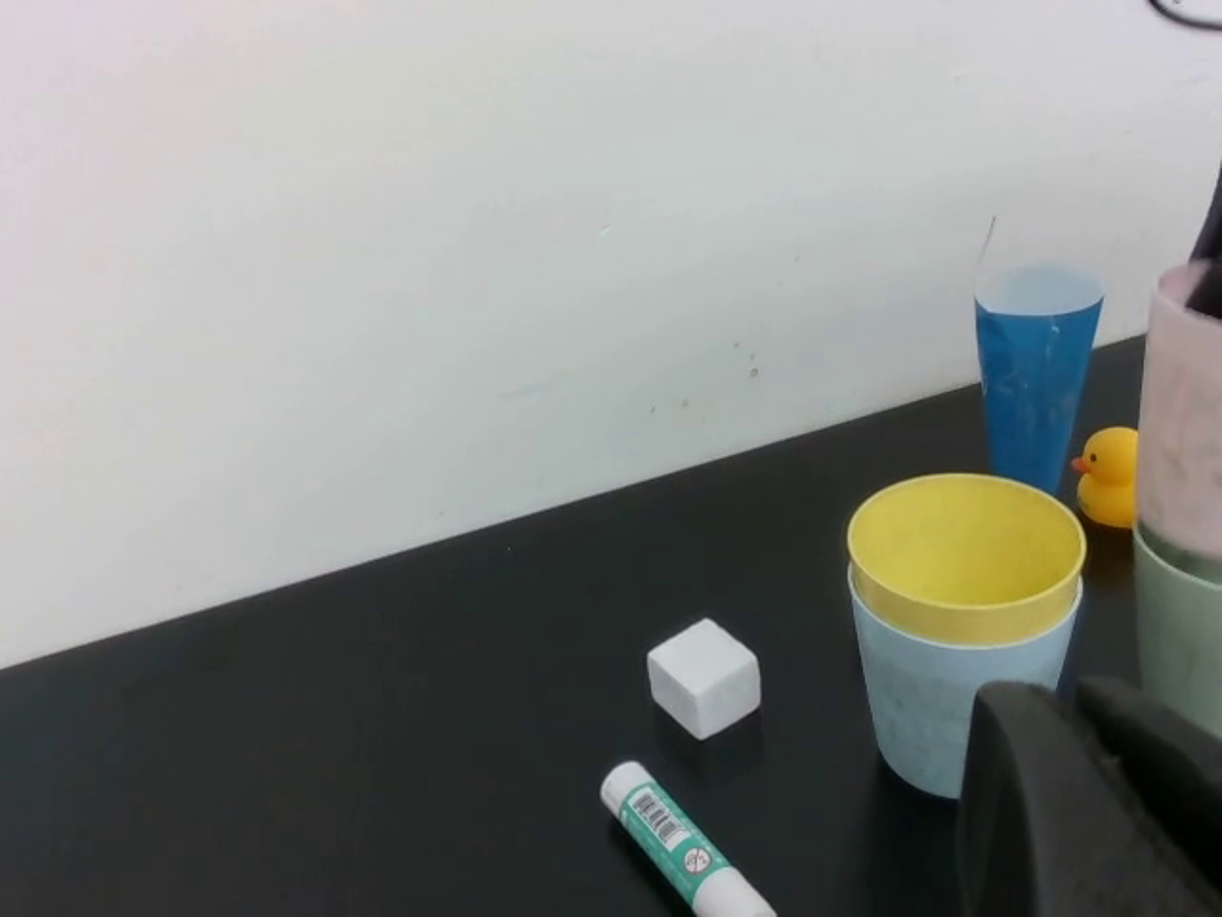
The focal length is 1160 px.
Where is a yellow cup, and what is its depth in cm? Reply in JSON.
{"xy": [965, 558], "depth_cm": 43.7}
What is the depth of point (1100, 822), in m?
0.09
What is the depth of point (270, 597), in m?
0.63
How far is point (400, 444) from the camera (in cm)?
61.2
